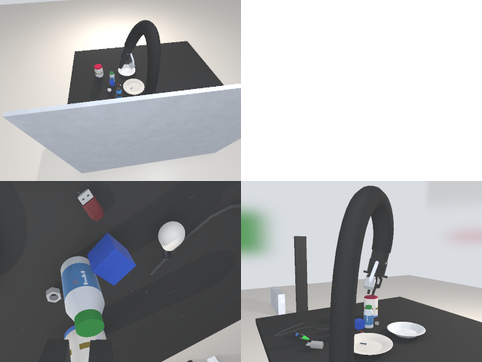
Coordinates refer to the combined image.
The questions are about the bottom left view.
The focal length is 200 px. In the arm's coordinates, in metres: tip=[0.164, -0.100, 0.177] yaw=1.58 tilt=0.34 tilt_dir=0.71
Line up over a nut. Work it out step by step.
Nut: pixel (53, 297)
Spot straight below the gripper: (56, 209)
Error right in the image: about -0.023 m
Error up in the image: about -0.123 m
Image right, in the arm's axes = (cos(yaw), sin(yaw)) = (cos(1.58), sin(1.58)) = (-0.009, 1.000)
Image up, in the arm's axes = (-sin(yaw), cos(yaw)) = (-1.000, -0.009)
Move = error right * image right + error up * image up = -0.023 * (-0.009, 1.000) + (-0.123) * (-1.000, -0.009) = (0.123, -0.022) m
New position = tip + move = (0.164, -0.100) + (0.123, -0.022) = (0.287, -0.122) m
Length of the move = sqrt(0.123^2 + (-0.022)^2) = 0.125 m
Lined up before the move (within 0.02 m)? 0.125 >= 0.02, so no
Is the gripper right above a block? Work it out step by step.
Block: pixel (110, 260)
Spot straight below the gripper: (56, 209)
Error right in the image: about 0.052 m
Error up in the image: about -0.045 m
Image right, in the arm's axes = (cos(yaw), sin(yaw)) = (cos(1.58), sin(1.58)) = (-0.009, 1.000)
Image up, in the arm's axes = (-sin(yaw), cos(yaw)) = (-1.000, -0.009)
Move = error right * image right + error up * image up = 0.052 * (-0.009, 1.000) + (-0.045) * (-1.000, -0.009) = (0.045, 0.052) m
New position = tip + move = (0.164, -0.100) + (0.045, 0.052) = (0.209, -0.048) m
Length of the move = sqrt(0.045^2 + 0.052^2) = 0.069 m
Lined up (within 0.02 m)? 0.069 >= 0.02, so no
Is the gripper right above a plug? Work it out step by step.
Plug: pixel (91, 205)
Spot straight below the gripper: (56, 209)
Error right in the image: about 0.035 m
Error up in the image: about 0.006 m
Image right, in the arm's axes = (cos(yaw), sin(yaw)) = (cos(1.58), sin(1.58)) = (-0.009, 1.000)
Image up, in the arm's axes = (-sin(yaw), cos(yaw)) = (-1.000, -0.009)
Move = error right * image right + error up * image up = 0.035 * (-0.009, 1.000) + 0.006 * (-1.000, -0.009) = (-0.006, 0.035) m
New position = tip + move = (0.164, -0.100) + (-0.006, 0.035) = (0.158, -0.065) m
Length of the move = sqrt((-0.006)^2 + 0.035^2) = 0.036 m
Lined up (within 0.02 m)? 0.036 >= 0.02, so no
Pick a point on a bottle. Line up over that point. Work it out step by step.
Bottle: pixel (82, 296)
Spot straight below the gripper: (56, 209)
Error right in the image: about 0.013 m
Error up in the image: about -0.062 m
Image right, in the arm's axes = (cos(yaw), sin(yaw)) = (cos(1.58), sin(1.58)) = (-0.009, 1.000)
Image up, in the arm's axes = (-sin(yaw), cos(yaw)) = (-1.000, -0.009)
Move = error right * image right + error up * image up = 0.013 * (-0.009, 1.000) + (-0.062) * (-1.000, -0.009) = (0.062, 0.014) m
New position = tip + move = (0.164, -0.100) + (0.062, 0.014) = (0.226, -0.086) m
Length of the move = sqrt(0.062^2 + 0.014^2) = 0.064 m
Lined up before the move (within 0.02 m)? 0.064 >= 0.02, so no
